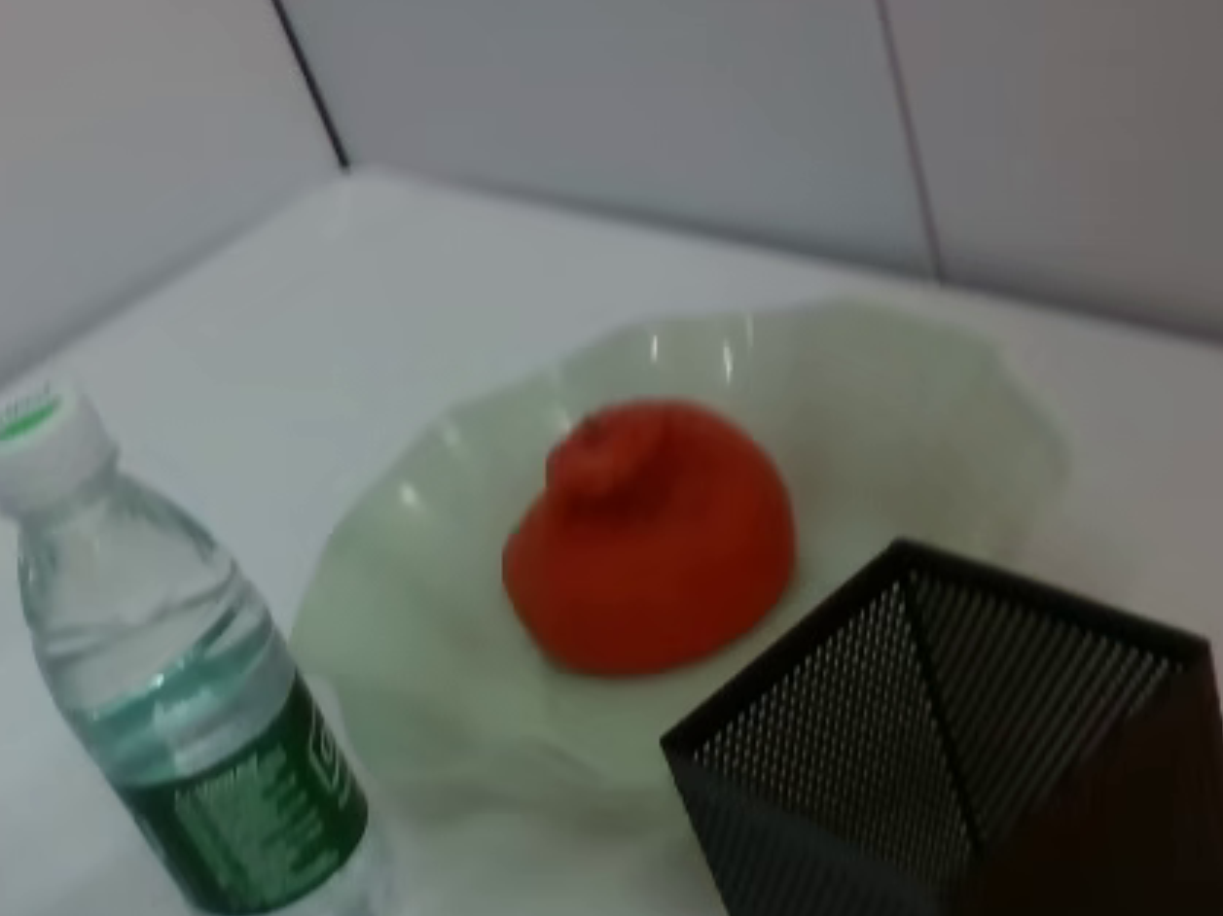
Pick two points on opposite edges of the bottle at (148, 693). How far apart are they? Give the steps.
Physical size ≈ 5.7 cm
Edge pixels: (81, 738), (266, 616)
Size in pixels = √((266 - 81)² + (738 - 616)²) = 222 px
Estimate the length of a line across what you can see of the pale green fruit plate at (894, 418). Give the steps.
Physical size ≈ 21.7 cm
Edge pixels: (354, 743), (953, 327)
Size in pixels = √((953 - 354)² + (743 - 327)²) = 729 px
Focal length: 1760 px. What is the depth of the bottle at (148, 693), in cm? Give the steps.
Distance = focal length · physical size / size in pixels = 1760 · 5.7 / 222 = 45.2 cm
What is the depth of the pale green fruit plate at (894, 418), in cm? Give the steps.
Distance = focal length · physical size / size in pixels = 1760 · 21.7 / 729 = 52.4 cm
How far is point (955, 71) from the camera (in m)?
0.593
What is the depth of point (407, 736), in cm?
50.1
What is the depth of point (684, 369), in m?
0.579
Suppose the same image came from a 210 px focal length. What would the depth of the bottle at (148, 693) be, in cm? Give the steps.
Distance = focal length · physical size / size in pixels = 210 · 5.7 / 222 = 5.4 cm
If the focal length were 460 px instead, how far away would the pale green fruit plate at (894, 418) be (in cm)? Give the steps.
Distance = focal length · physical size / size in pixels = 460 · 21.7 / 729 = 13.7 cm
